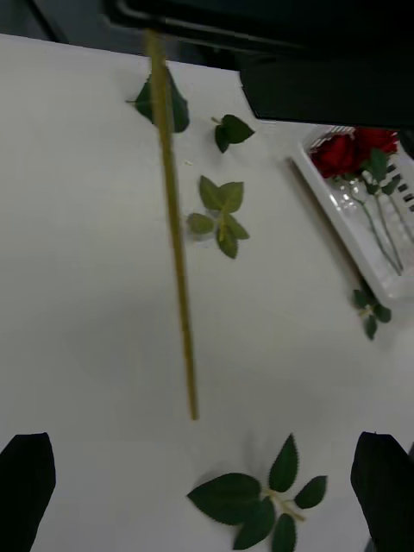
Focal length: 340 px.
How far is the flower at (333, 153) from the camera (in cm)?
65.2
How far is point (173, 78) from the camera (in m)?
0.54
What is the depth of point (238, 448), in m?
0.35
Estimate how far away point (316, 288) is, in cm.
53.5
